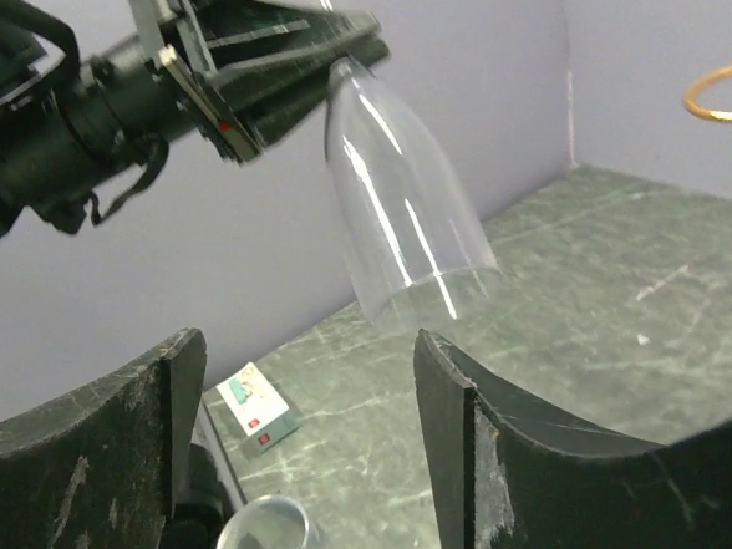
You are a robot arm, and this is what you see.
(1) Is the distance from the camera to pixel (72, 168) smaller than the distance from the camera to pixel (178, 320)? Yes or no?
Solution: yes
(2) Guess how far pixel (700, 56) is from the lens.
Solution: It's roughly 67.9 cm from the lens.
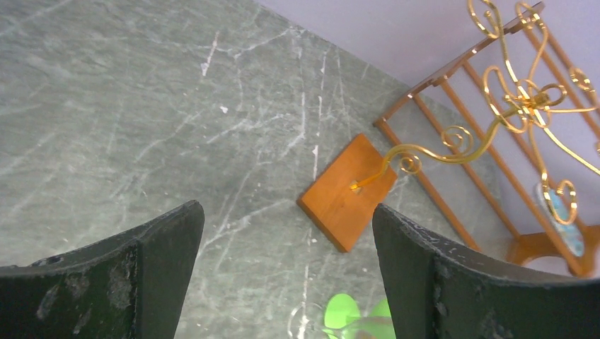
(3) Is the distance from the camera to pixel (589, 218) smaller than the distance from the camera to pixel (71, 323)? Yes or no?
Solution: no
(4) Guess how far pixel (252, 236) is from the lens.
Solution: It's roughly 44.9 cm from the lens.
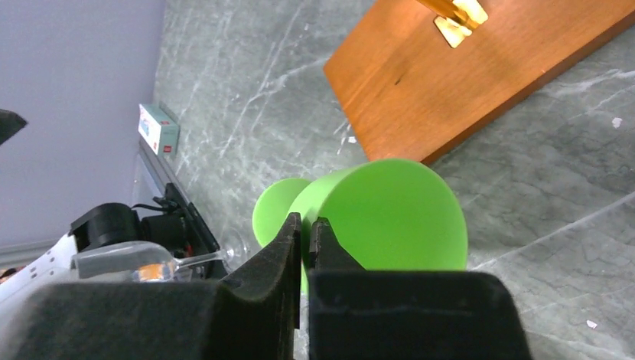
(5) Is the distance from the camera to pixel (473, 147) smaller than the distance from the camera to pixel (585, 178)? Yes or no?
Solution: no
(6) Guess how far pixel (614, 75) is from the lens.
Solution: It's roughly 16.2 cm from the lens.
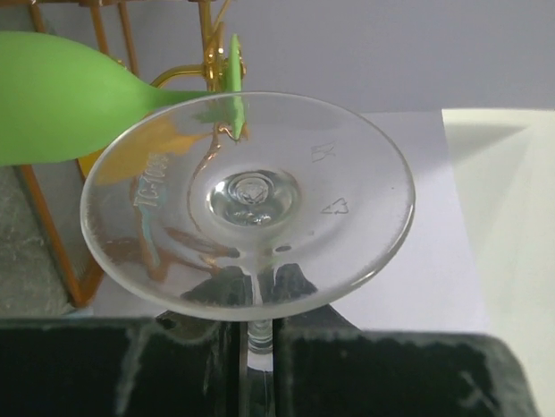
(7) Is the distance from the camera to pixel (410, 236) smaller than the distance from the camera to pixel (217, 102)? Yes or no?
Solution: no
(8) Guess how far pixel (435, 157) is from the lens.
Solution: It's roughly 98.2 cm from the lens.
